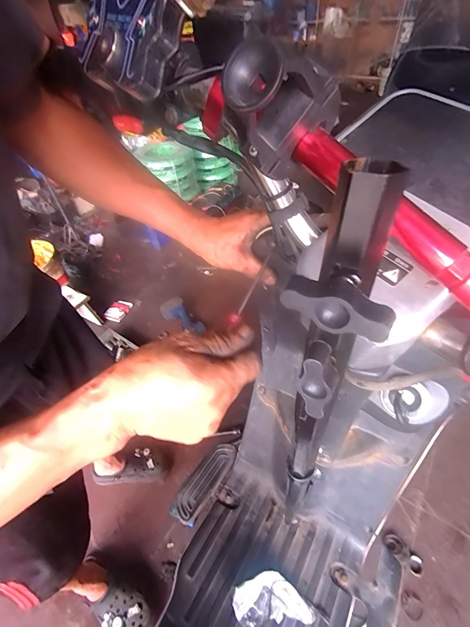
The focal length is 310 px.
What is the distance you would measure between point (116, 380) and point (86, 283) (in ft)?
5.58

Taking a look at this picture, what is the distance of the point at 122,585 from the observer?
79.5cm

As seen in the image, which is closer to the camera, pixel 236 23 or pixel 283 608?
pixel 236 23

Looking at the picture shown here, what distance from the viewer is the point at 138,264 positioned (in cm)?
187.1

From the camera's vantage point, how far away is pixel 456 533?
2.904 feet

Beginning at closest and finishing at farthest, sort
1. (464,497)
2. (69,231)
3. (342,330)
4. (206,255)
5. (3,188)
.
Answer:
(342,330), (3,188), (206,255), (464,497), (69,231)

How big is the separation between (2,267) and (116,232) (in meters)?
1.88

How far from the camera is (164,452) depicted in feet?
3.36

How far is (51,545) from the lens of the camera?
20.48 inches

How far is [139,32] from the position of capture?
13.7cm

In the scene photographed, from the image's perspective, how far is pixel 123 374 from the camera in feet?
0.72

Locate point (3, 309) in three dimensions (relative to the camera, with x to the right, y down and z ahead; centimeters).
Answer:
(-22.1, -0.4, 29.6)

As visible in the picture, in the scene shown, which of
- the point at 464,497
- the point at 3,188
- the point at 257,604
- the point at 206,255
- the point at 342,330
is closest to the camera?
the point at 342,330

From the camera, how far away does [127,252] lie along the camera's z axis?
1943 mm

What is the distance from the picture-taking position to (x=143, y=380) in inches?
8.50

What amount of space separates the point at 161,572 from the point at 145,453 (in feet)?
1.03

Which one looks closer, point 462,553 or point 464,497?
point 462,553

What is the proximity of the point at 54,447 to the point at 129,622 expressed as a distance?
869mm

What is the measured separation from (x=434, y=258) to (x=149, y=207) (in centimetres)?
30.1

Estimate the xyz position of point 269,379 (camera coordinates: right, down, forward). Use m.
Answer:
(0.072, 0.136, 0.644)

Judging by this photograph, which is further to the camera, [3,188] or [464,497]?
[464,497]

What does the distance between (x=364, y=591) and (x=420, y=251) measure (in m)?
0.74

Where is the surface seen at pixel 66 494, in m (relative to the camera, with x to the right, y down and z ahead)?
(-0.318, 0.342, 0.586)
